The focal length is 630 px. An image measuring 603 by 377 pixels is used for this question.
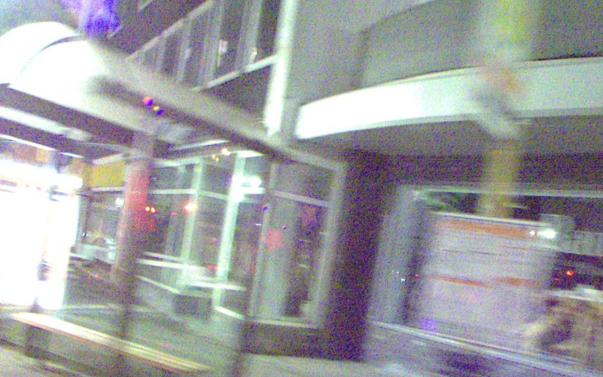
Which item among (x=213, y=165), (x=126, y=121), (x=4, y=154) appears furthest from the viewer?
(x=213, y=165)

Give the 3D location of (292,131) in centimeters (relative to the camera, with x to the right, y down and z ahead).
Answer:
(-11, -80, 950)

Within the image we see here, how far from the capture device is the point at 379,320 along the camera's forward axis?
946 centimetres

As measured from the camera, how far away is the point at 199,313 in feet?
39.3

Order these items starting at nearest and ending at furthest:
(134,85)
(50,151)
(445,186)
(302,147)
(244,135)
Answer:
(134,85), (244,135), (50,151), (445,186), (302,147)

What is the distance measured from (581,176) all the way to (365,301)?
3.77 meters

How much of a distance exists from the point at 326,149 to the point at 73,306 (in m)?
5.78

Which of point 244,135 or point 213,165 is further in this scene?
point 213,165

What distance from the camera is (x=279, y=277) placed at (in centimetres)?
966

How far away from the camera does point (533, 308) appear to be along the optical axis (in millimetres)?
4139

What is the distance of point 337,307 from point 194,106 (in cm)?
534

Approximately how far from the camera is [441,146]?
8.40m

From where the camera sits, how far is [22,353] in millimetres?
6977

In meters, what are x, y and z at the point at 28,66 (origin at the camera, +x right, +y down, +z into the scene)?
(-2.05, -0.87, 5.03)

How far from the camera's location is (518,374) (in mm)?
7410

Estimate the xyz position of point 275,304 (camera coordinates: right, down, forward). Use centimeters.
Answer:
(-39, 174, 961)

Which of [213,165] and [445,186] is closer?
[445,186]

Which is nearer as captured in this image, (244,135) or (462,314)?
(462,314)

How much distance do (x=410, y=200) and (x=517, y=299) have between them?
18.5 ft

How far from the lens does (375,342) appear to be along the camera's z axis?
9.35 meters

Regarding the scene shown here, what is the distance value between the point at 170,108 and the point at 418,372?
579 cm

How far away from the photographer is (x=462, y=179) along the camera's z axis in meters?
8.72

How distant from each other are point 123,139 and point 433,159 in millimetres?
4763
